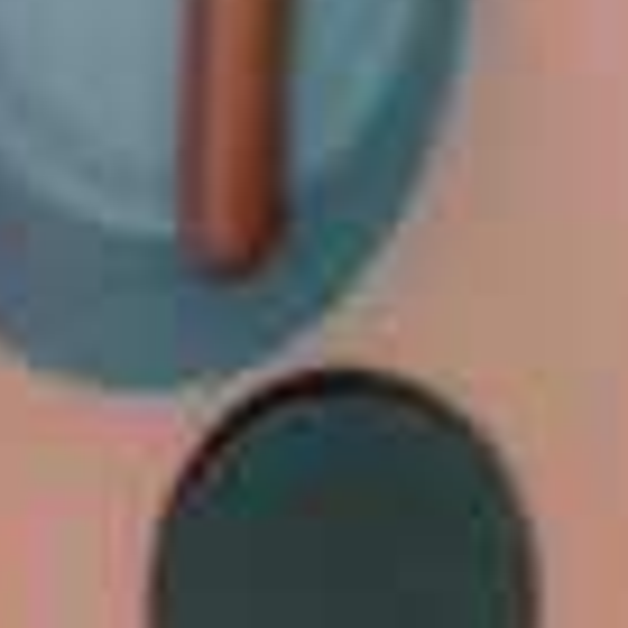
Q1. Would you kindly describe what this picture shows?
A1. The blurry close-up shows a reddish-brown rod with a rounded end lying over a blue-grey dish on a pinkish surface, with a dark, round-topped shape at the bottom.

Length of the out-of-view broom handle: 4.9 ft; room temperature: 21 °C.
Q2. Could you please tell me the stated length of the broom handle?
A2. 4.9 ft

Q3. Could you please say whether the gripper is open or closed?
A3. It can't be determined from this photo.

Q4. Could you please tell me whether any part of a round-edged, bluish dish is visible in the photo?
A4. Yes, part of a bluish dish is visible.

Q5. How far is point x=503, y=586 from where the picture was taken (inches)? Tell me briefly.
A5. Approximately 13.7 inches.

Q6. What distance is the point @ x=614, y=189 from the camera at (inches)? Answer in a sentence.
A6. I'd estimate 12.3 inches.

